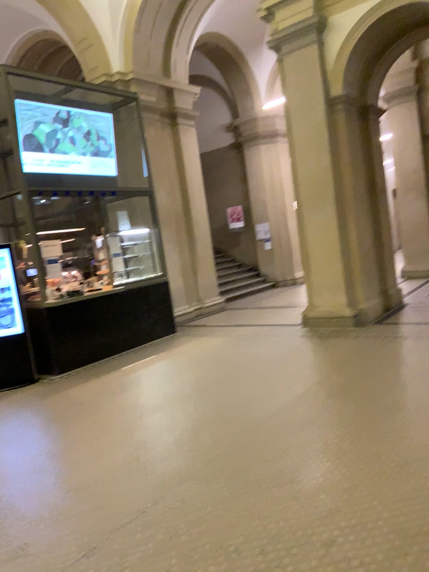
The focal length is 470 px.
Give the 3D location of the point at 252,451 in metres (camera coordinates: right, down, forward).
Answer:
(0.27, 1.17, 3.24)

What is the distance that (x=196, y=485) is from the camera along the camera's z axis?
2.90m

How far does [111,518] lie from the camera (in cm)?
264

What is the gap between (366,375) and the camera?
4.45 metres

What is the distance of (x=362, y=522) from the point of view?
7.52 ft

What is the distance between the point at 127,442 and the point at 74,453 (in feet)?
1.33

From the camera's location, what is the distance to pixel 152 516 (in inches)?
103

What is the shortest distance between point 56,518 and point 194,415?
1.52 m

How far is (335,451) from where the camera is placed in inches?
121

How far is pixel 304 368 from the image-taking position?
195 inches

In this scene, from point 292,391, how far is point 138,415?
1412 mm

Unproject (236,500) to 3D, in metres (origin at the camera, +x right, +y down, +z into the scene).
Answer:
(0.13, 1.23, 2.65)

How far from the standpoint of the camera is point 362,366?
472 cm

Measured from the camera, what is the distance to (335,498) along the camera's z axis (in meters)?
2.54

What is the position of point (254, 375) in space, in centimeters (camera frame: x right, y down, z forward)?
(43, 100, 495)
